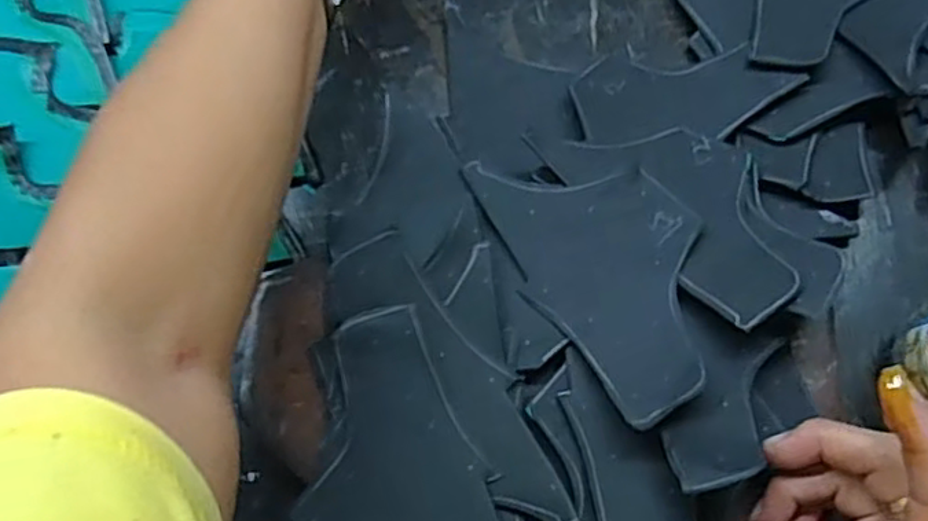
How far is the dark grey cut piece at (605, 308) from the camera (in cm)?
36.2
